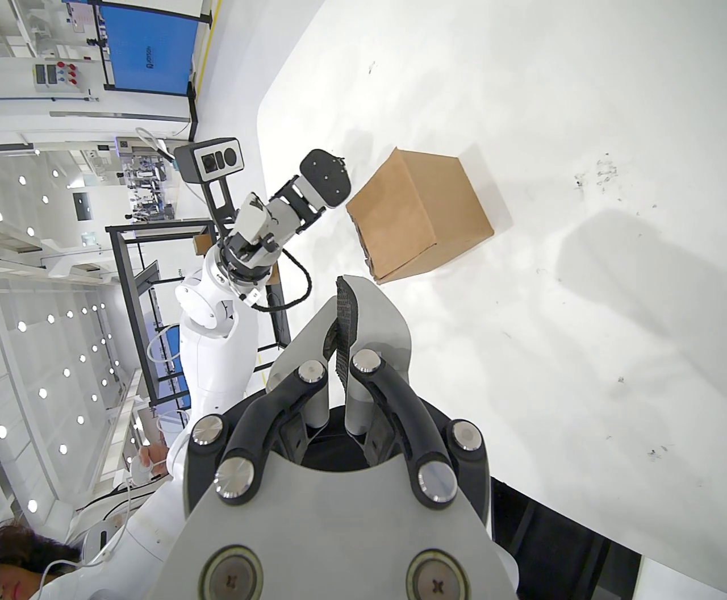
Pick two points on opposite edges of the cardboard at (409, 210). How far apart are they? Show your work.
Real span ≈ 11.0 cm
Endpoints: (359, 235), (469, 182)
Span in the image = √((469 − 359)² + (235 − 182)²) = 122 px
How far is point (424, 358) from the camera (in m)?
0.330
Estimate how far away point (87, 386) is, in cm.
444.4
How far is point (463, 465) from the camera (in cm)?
6.5
